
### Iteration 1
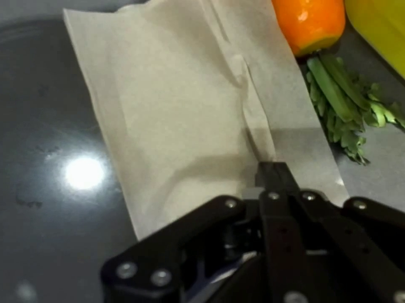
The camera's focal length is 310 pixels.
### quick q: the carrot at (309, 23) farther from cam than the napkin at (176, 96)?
no


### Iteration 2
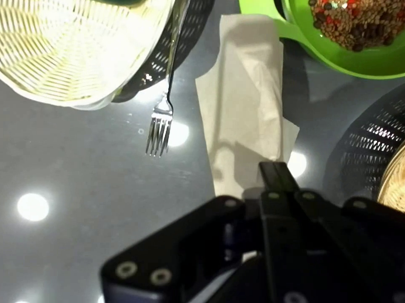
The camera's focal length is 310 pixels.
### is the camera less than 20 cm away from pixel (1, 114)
no

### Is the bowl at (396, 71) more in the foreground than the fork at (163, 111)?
yes

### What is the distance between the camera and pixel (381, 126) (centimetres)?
38.0


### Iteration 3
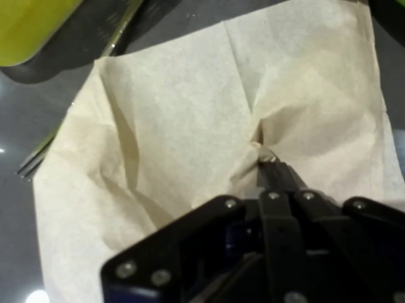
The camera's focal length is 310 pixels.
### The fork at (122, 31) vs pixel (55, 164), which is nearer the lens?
pixel (55, 164)

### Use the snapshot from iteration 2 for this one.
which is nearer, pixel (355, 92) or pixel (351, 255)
pixel (351, 255)

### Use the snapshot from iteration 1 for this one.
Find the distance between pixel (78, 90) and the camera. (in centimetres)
19.1


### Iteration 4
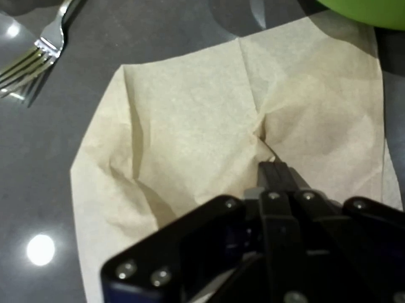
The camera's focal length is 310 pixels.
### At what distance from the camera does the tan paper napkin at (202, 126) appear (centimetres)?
20.9

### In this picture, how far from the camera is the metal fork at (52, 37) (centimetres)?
25.1

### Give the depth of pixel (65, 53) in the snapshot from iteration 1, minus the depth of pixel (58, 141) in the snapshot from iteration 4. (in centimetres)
-4.8

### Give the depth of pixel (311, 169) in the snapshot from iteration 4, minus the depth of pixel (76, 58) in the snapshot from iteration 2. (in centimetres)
-12.7


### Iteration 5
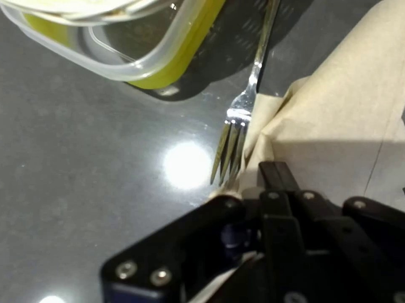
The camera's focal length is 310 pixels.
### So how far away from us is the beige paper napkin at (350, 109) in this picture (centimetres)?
19.1

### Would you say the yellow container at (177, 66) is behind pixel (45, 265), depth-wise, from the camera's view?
no

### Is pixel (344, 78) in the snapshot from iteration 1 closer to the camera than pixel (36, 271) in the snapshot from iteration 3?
yes


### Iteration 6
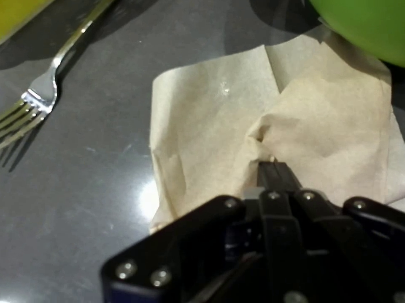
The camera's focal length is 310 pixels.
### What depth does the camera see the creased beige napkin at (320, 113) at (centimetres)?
17.4

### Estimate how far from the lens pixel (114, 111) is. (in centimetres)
20.9

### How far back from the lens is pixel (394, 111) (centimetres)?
17.9

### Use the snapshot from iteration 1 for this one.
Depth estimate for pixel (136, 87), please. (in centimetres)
18.3

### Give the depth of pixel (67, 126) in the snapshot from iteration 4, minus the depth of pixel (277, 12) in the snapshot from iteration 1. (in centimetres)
7.8

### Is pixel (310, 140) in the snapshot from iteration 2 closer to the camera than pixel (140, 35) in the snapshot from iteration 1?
no

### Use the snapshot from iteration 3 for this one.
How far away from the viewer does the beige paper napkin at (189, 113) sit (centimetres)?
19.4

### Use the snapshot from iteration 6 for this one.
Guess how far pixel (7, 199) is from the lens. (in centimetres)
20.6

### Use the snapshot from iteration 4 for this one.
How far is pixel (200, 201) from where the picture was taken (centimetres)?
19.9

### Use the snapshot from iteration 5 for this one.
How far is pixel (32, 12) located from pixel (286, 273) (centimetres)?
14.0

